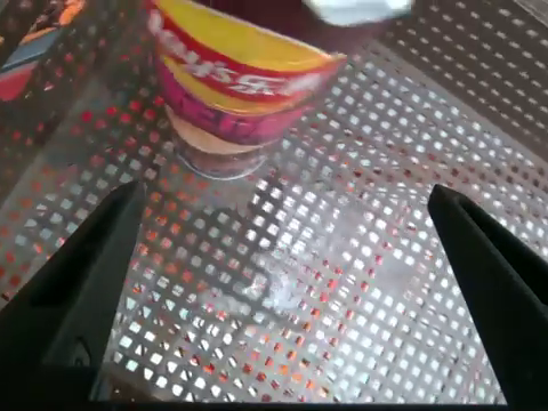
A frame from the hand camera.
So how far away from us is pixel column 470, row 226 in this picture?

Close to 4.0 in.

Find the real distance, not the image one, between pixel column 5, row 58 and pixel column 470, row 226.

About 7.9 in.

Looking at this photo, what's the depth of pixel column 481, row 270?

Around 3.8 in.

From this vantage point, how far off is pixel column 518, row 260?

Estimated at 3.6 in.

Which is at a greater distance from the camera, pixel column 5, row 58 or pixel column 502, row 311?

I'd go with pixel column 5, row 58.

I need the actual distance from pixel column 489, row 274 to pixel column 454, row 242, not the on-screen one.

approx 0.7 in

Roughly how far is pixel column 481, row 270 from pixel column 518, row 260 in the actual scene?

Roughly 0.3 in in a straight line.

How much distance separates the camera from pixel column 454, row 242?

About 4.3 in.

